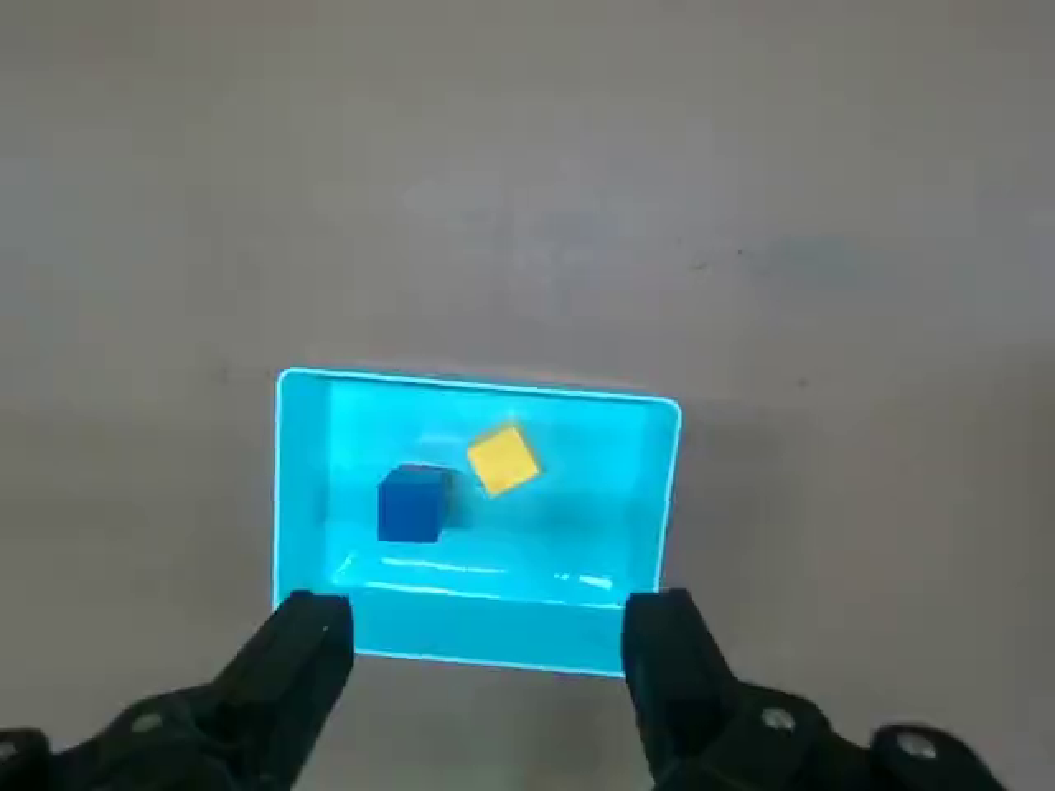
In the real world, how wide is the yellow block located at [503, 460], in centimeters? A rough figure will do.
About 6 cm.
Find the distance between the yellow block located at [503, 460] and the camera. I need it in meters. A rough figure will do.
About 0.56 m.
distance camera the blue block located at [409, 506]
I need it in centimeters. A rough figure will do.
About 52 cm.
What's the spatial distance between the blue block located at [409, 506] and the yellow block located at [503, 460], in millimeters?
About 92 mm.
